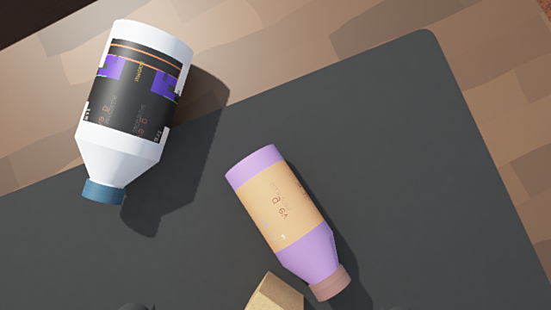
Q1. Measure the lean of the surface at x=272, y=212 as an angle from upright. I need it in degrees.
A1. 76

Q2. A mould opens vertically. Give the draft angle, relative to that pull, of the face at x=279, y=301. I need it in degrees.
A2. 1

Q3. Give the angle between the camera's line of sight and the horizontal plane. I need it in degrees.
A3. 83

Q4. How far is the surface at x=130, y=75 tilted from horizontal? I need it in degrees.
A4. 12

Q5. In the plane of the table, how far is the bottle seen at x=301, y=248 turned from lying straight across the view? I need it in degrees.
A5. 56

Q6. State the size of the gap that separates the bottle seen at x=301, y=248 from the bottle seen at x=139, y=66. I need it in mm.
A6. 56

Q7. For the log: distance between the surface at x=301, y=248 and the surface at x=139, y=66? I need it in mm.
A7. 177

